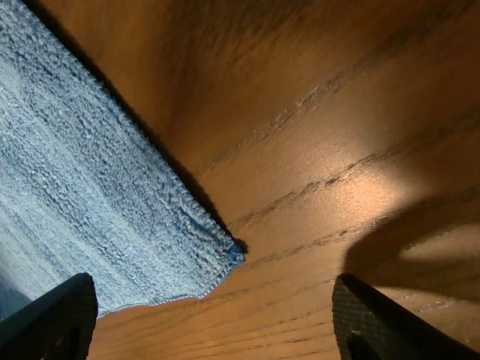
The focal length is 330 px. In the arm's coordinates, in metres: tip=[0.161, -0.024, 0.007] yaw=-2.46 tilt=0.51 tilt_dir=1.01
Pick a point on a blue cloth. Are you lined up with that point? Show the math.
Blue cloth: at (29, 165)
Where the gripper would land: (240, 248)
Offset right in the picture ≈ -0.114 m
Offset up in the picture ≈ 0.000 m
Picture right, in the arm's axes = (cos(yaw), sin(yaw)) = (cos(-2.46), sin(-2.46)) = (-0.777, -0.630)
Picture up, in the arm's axes = (-sin(yaw), cos(yaw)) = (0.630, -0.777)
Move = offset right * picture right + offset up * picture up = -0.114 * (-0.777, -0.630) + 0.000 * (0.630, -0.777) = (0.089, 0.072) m
Target = tip + move = (0.161, -0.024) + (0.089, 0.072) = (0.250, 0.048) m
Length of the move = sqrt(0.089^2 + 0.072^2) = 0.114 m
Lined up (within 0.02 m)? 0.114 >= 0.02, so no
